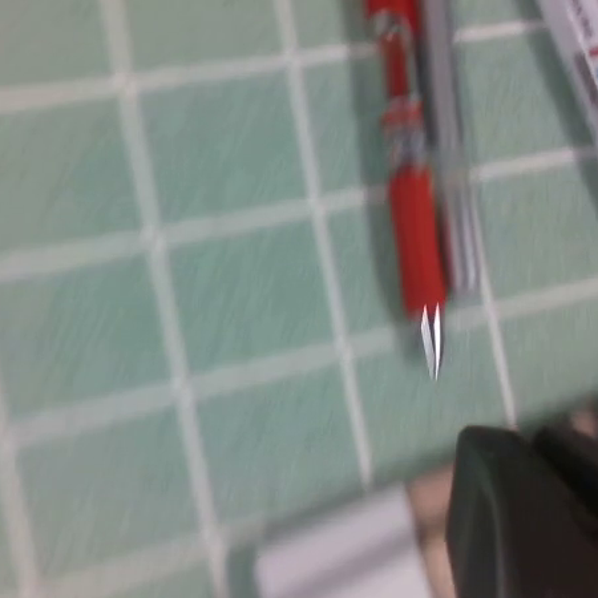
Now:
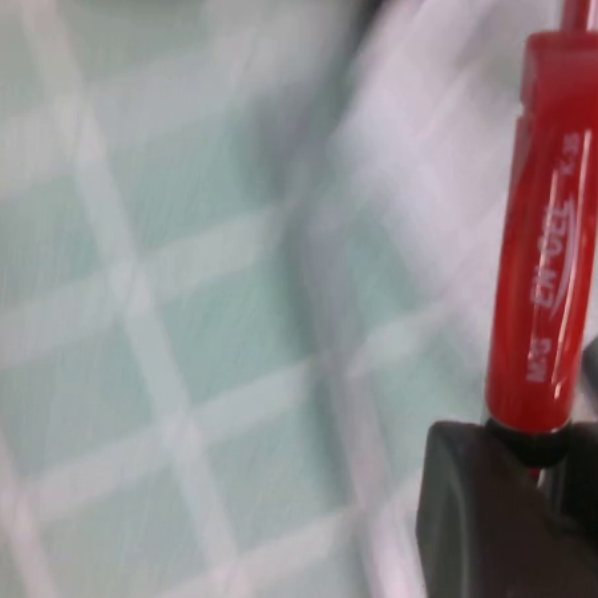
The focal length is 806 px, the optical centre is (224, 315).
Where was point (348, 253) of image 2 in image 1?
out of view
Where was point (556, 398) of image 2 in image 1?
moved
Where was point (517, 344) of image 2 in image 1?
moved
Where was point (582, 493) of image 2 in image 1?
on the gripper
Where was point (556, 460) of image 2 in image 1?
on the gripper
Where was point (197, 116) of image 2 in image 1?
out of view
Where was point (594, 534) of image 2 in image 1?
on the gripper
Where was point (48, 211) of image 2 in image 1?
out of view
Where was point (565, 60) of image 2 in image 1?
out of view
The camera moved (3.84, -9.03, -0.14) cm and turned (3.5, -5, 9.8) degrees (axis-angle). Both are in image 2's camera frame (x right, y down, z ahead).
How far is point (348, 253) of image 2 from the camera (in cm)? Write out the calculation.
In image 1: out of view, so can't triangulate
Depth ≈ 26.0 cm
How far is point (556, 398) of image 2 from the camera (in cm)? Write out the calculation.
In image 1: it moved, so can't triangulate
Depth ≈ 10.5 cm
